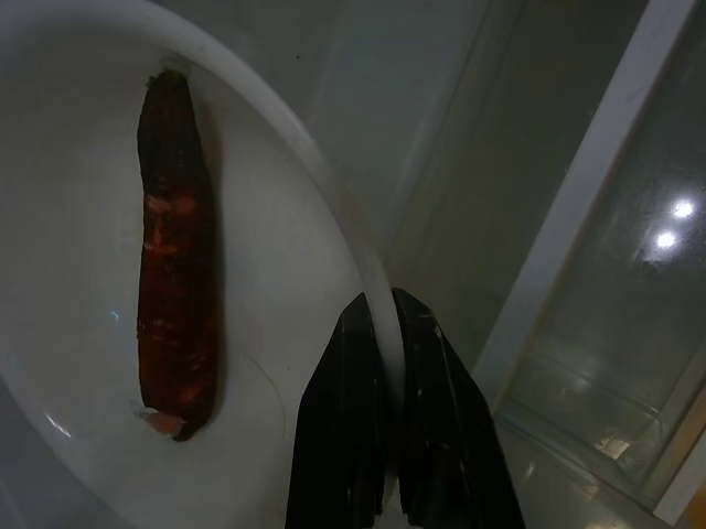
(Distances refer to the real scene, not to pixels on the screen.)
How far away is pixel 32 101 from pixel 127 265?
57 mm

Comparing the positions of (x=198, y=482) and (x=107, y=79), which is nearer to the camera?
(x=107, y=79)

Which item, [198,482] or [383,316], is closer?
[383,316]

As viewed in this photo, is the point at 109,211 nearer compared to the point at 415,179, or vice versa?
the point at 109,211

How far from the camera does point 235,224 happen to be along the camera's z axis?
125mm

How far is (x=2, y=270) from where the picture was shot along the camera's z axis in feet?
0.492

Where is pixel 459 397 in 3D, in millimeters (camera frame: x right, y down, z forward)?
(17, 21, 69)

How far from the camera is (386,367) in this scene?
7.7cm

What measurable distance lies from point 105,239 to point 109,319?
3.2cm

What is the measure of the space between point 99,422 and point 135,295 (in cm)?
5.4

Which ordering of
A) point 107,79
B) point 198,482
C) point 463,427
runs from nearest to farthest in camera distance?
1. point 463,427
2. point 107,79
3. point 198,482

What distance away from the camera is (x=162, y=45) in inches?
3.18

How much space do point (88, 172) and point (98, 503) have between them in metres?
0.123

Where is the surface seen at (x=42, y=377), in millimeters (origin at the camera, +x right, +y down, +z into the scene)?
(-119, 43, 167)

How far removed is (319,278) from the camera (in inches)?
4.51

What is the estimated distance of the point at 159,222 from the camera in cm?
12.1

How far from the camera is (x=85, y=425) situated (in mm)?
168

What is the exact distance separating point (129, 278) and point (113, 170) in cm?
4.0

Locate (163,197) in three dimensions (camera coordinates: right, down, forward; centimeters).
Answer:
(-5.1, -1.8, 11.9)

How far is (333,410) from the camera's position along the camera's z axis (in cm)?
6.8

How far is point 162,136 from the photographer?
0.113m

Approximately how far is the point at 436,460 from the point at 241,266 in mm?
84

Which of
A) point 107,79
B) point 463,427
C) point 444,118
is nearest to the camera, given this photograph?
point 463,427
